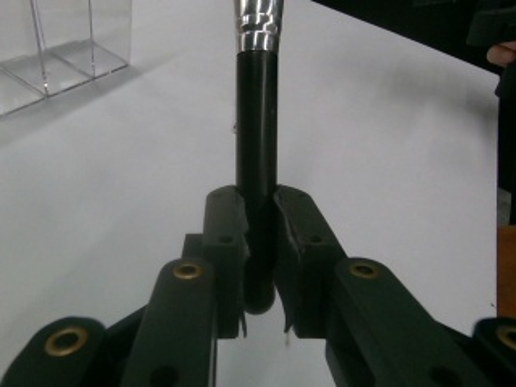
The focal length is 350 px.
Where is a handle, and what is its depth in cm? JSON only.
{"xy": [257, 121], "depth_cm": 8.6}
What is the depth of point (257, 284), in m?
0.09
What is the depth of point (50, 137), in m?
0.22
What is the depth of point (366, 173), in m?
0.26
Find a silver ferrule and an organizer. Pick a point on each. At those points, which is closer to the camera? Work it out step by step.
Silver ferrule: pixel (257, 18), depth ≈ 8.5 cm
Organizer: pixel (26, 55), depth ≈ 21.2 cm
Comparison: 8.5 < 21.2
Answer: silver ferrule
